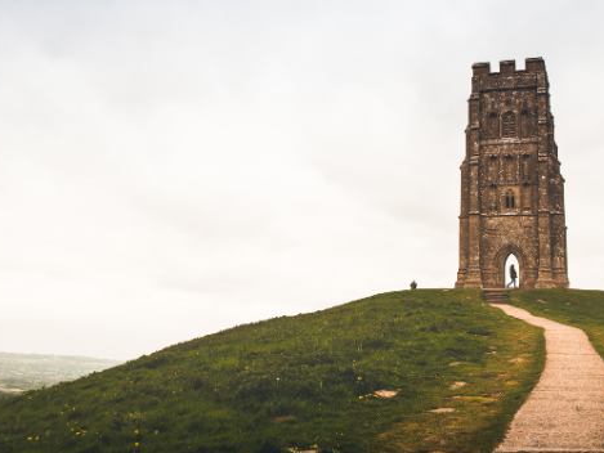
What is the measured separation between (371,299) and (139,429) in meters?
25.3

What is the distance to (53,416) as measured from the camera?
1710 cm

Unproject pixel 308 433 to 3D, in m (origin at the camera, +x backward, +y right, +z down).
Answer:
(-13.06, 0.19, 5.21)

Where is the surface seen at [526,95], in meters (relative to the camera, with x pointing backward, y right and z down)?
(-50.66, 22.53, -13.09)

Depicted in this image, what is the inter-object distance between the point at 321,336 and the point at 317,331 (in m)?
1.43

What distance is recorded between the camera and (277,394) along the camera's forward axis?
16.5m

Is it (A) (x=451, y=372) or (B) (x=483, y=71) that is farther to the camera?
(B) (x=483, y=71)

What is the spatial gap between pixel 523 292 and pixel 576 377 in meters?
24.4

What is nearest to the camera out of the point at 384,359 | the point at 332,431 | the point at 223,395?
the point at 332,431

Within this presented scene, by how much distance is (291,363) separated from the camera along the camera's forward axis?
800 inches

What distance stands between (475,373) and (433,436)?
683 cm

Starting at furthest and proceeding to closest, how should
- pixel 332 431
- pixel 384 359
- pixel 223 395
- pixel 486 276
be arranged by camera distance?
1. pixel 486 276
2. pixel 384 359
3. pixel 223 395
4. pixel 332 431

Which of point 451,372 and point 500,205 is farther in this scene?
point 500,205

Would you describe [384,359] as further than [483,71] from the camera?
No

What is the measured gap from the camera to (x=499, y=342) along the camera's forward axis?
2326cm

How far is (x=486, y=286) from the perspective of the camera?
47.9 m

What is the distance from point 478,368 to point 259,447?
1028 cm

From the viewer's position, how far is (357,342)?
75.5 ft

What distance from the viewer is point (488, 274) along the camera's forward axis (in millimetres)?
48346

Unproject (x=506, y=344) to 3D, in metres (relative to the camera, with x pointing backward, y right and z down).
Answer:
(-22.89, 9.37, 5.39)

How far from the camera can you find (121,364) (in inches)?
966

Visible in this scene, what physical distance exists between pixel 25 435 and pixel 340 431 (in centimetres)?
893

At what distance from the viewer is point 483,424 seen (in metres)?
12.7
